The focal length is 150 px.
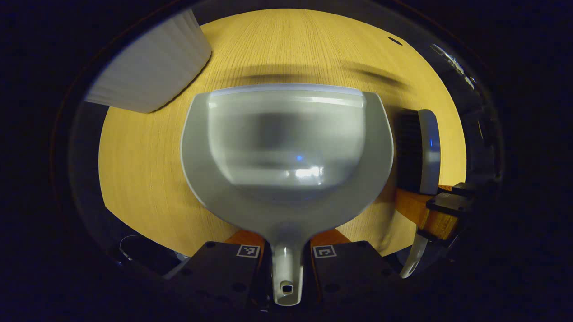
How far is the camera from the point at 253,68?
0.148 m

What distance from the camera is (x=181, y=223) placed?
14.8 cm

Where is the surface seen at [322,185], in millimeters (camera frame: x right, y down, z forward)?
(36, 27, 139)

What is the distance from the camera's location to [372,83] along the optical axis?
0.148 meters

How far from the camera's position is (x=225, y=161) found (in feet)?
0.462

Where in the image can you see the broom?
(419, 152)

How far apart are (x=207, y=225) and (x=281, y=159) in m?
0.134

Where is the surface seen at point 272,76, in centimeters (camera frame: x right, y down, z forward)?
(-1.6, -11.7, 14.8)

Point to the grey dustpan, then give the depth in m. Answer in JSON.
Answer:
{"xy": [286, 147], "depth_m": 0.142}

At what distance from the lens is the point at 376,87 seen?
14.8cm

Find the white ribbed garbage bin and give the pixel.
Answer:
(148, 73)

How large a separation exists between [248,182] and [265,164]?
0.027 metres

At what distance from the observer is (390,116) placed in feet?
0.484

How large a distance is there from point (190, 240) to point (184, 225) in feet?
0.097

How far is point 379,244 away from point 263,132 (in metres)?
0.238

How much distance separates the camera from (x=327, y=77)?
0.148 m

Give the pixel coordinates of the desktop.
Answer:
[142,169]

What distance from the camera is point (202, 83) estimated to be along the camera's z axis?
14.8cm
